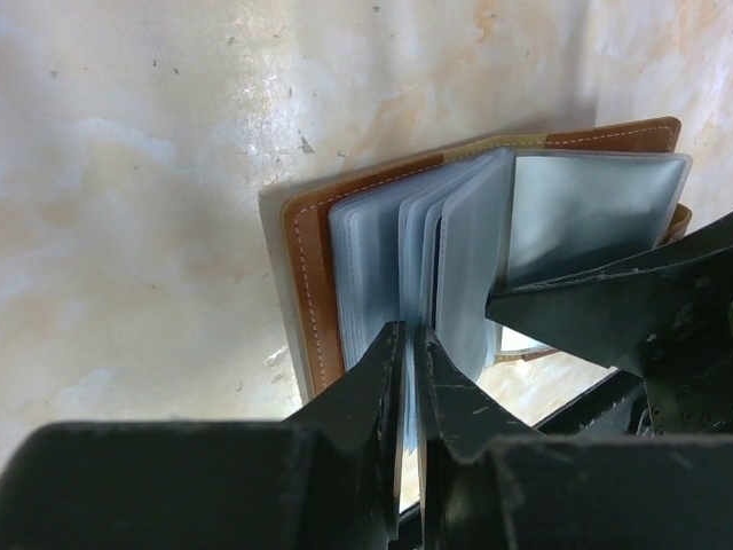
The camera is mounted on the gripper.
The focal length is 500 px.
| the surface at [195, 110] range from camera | 0.118m |
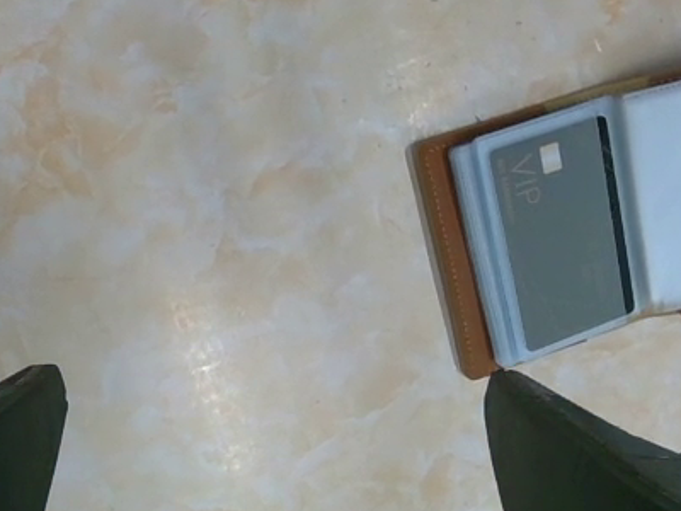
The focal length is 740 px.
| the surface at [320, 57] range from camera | 0.284m |
